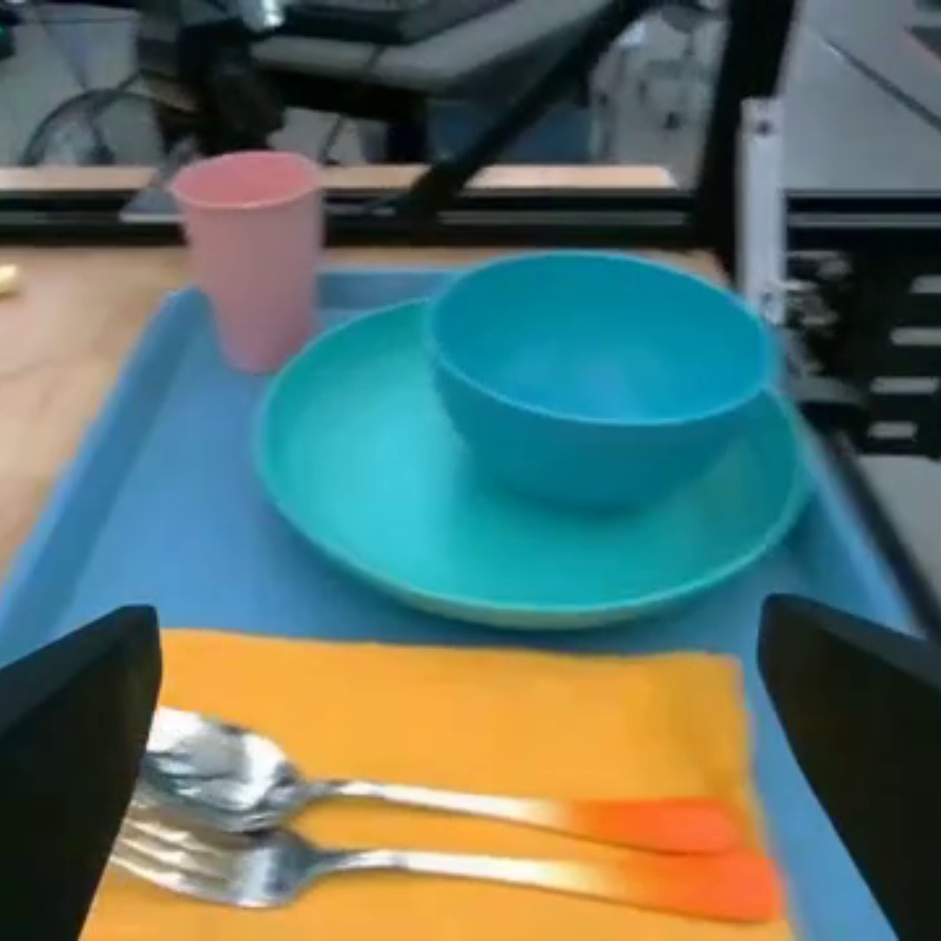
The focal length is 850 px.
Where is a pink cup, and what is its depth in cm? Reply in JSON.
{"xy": [249, 249], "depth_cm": 45.2}
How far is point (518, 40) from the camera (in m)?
0.910
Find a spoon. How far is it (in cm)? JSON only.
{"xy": [239, 769], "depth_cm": 28.5}
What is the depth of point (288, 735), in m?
0.303
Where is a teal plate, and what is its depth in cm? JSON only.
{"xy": [369, 511], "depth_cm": 40.5}
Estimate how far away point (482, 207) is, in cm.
66.7
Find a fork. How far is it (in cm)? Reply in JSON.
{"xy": [291, 858], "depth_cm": 26.8}
